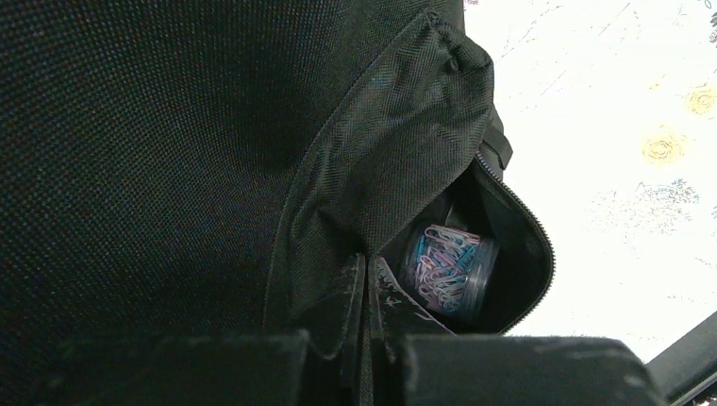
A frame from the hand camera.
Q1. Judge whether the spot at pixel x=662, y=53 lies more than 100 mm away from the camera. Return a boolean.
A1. True

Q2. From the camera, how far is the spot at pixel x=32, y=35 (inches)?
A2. 2.8 in from the camera.

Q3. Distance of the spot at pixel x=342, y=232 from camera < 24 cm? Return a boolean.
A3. True

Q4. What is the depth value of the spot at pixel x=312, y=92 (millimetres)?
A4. Roughly 143 mm from the viewpoint.

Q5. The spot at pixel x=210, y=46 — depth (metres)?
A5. It's 0.102 m away.

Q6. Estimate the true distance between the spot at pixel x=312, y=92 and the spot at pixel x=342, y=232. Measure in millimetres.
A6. approx 57 mm

